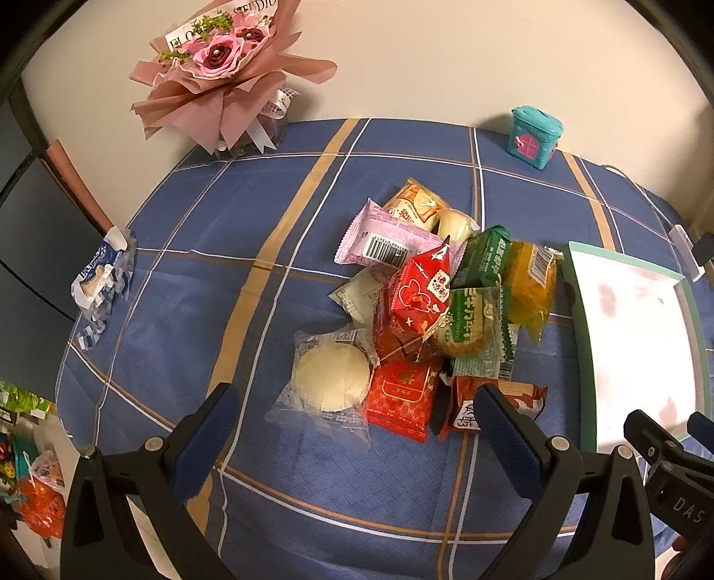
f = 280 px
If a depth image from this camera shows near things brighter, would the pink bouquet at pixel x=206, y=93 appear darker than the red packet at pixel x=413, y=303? yes
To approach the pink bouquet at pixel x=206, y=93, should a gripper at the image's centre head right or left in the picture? left
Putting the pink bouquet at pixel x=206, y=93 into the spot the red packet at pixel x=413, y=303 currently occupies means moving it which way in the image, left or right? right
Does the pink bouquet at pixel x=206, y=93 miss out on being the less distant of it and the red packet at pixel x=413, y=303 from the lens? yes
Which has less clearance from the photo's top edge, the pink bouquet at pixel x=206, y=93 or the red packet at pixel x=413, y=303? the pink bouquet
